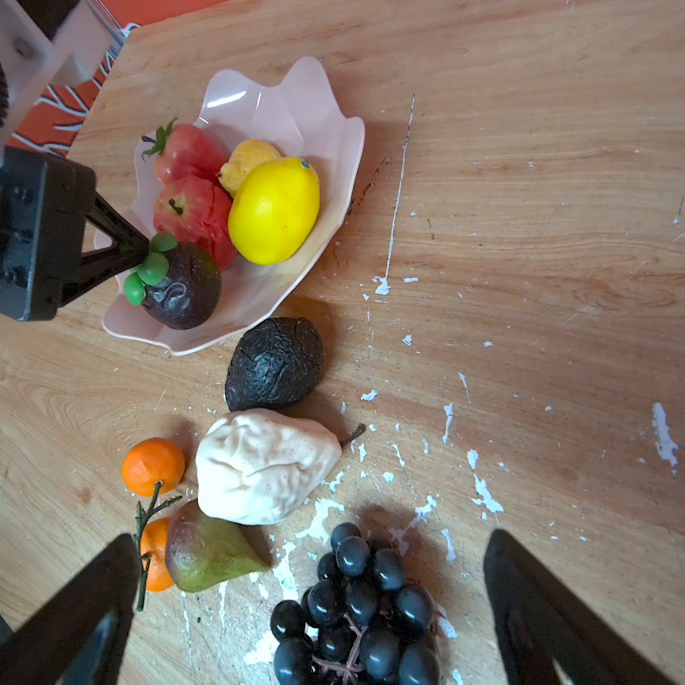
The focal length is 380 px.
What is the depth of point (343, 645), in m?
0.193
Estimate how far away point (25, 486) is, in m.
0.387
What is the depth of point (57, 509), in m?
0.358
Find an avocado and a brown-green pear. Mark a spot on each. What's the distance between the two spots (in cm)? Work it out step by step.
Avocado: at (274, 365), depth ≈ 24.5 cm
Brown-green pear: at (209, 555), depth ≈ 23.5 cm
Offset across the image ≈ 11.4 cm
Depth offset = 24.5 - 23.5 = 1.0 cm
Total distance = √(offset across the image² + depth offset²) = √(11.4² + 1.0²) = 11.4 cm
